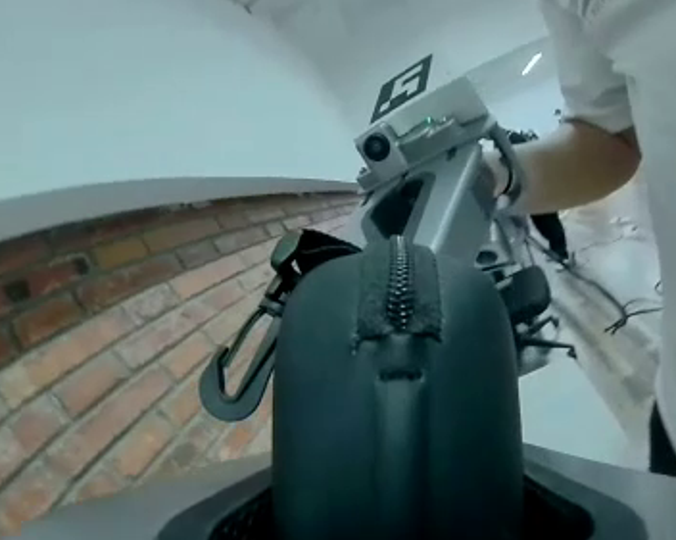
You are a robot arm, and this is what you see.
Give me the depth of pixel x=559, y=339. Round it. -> Roughly 56 inches from the viewpoint.
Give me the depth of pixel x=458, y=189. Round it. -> Roughly 5 inches from the viewpoint.
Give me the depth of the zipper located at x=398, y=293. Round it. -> Roughly 3 inches from the viewpoint.
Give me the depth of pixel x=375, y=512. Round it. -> Roughly 2 inches from the viewpoint.
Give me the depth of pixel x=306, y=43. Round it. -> Roughly 103 inches from the viewpoint.
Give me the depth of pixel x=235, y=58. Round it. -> Roughly 42 inches from the viewpoint.
